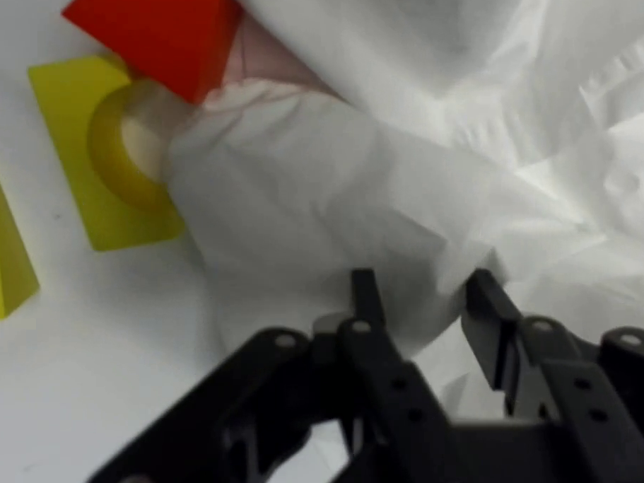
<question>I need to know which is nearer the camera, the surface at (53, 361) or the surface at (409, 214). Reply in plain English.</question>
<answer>In this photo, of the surface at (53, 361) and the surface at (409, 214), the one closer to the camera is the surface at (409, 214).</answer>
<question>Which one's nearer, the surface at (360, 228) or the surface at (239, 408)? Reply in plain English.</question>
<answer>Of the two, the surface at (360, 228) and the surface at (239, 408), the one nearest the camera is the surface at (239, 408).</answer>
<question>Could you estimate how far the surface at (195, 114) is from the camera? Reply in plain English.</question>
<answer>The surface at (195, 114) lies at roughly 6.1 inches from the camera.</answer>
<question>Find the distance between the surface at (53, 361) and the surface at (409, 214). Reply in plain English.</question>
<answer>The distance of the surface at (53, 361) from the surface at (409, 214) is about 6.6 inches.</answer>
